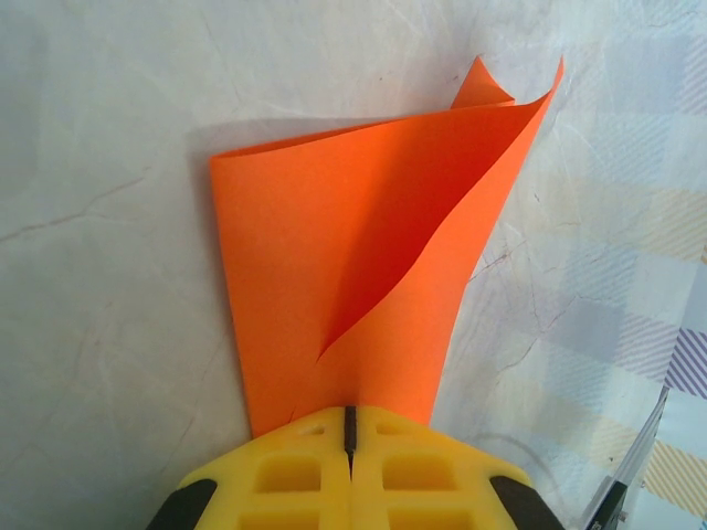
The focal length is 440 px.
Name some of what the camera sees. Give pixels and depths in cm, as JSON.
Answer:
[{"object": "sheet", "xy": [333, 254], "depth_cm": 7.6}]

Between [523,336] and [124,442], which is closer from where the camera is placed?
[124,442]

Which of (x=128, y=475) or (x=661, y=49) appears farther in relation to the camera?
(x=661, y=49)

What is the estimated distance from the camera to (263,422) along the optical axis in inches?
3.03

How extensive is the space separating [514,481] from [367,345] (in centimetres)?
3.6

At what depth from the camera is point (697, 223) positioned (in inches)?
15.70

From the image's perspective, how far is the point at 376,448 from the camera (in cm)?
7.0

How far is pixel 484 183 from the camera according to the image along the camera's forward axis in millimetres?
96

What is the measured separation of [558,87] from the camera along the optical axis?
0.418ft

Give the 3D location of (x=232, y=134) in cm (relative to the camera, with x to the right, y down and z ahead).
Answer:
(-1.6, -1.9, 6.1)

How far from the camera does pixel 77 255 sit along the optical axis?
5.1cm

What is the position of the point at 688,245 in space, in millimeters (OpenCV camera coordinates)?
(313, -19, 393)

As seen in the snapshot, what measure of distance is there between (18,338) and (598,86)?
175 millimetres

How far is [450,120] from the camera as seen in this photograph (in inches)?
3.27

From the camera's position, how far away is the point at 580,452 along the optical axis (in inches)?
11.05

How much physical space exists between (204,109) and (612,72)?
0.521 ft
